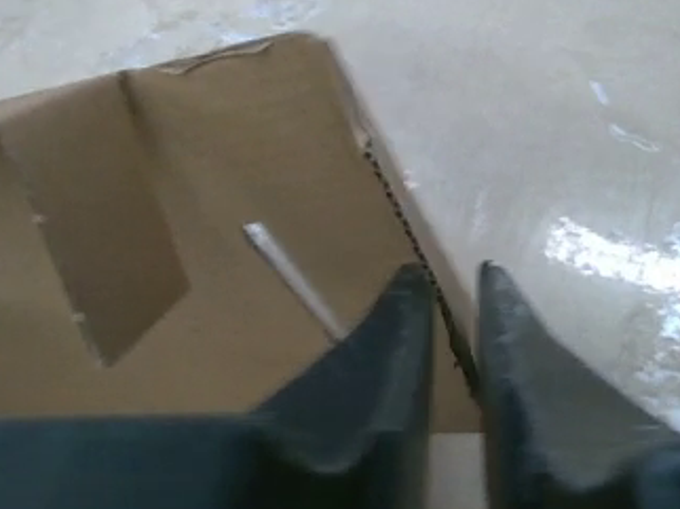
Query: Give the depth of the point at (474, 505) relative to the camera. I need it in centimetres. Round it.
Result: 26
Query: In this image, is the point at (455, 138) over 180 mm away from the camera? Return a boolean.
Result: True
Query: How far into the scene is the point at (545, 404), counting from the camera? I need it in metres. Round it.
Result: 0.08
